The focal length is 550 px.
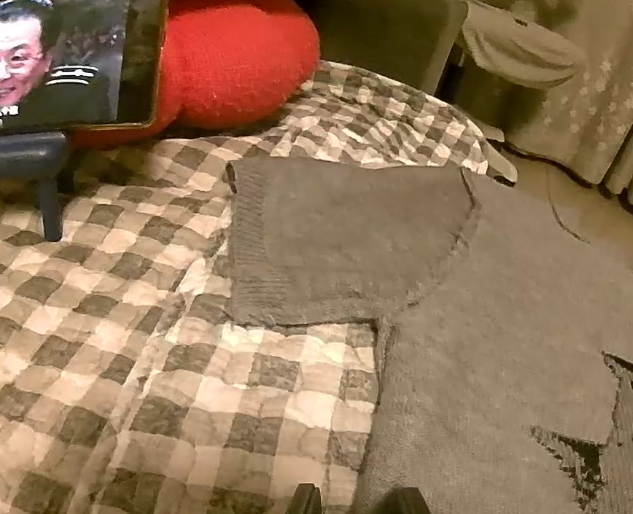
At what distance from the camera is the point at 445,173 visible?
0.387 m

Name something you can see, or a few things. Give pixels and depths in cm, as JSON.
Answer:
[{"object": "phone", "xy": [18, 66], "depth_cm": 23.9}, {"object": "grey knit sweater", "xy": [499, 361], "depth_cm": 23.4}]

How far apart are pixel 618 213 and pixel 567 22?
67.9 cm

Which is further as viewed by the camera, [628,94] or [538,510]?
[628,94]

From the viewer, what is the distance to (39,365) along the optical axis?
8.06 inches

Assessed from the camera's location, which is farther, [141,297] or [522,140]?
[522,140]

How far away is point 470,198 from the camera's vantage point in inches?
14.29

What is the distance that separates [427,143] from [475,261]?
1.004 ft

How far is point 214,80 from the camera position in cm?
36.4

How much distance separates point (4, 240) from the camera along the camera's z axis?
0.267m

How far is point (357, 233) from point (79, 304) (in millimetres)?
144

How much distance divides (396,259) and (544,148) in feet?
5.627

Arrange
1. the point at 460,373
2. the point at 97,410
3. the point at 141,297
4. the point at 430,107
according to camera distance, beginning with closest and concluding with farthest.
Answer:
the point at 97,410 < the point at 460,373 < the point at 141,297 < the point at 430,107

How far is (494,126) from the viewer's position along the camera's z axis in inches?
70.08

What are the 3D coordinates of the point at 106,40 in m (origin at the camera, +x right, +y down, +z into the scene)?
(-0.108, -0.116, 0.252)

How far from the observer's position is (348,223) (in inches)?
11.43

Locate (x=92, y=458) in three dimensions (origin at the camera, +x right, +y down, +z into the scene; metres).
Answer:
(-0.080, 0.066, 0.169)

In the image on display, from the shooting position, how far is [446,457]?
0.186 m
